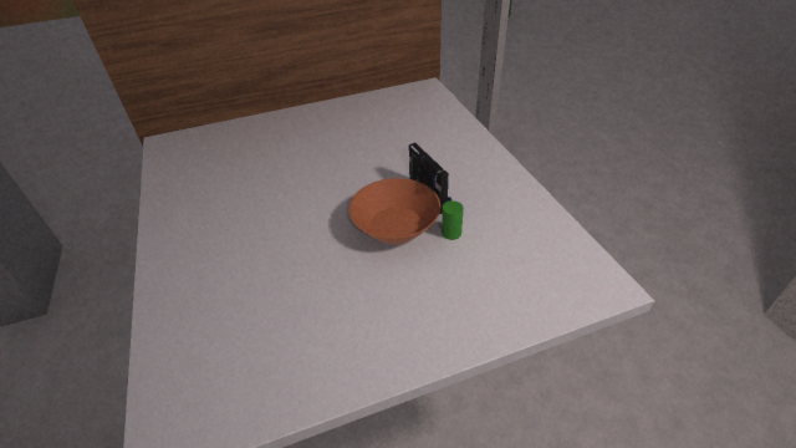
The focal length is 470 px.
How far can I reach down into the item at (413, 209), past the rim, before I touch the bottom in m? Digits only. 0.045
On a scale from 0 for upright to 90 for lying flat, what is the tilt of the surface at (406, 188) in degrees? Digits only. 34
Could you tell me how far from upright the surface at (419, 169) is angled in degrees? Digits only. 0
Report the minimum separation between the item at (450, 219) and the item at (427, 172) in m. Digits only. 0.036
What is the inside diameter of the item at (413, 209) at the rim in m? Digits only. 0.161
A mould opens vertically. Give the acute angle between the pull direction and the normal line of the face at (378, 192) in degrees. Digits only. 56
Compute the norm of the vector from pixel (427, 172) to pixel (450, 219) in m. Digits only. 0.121
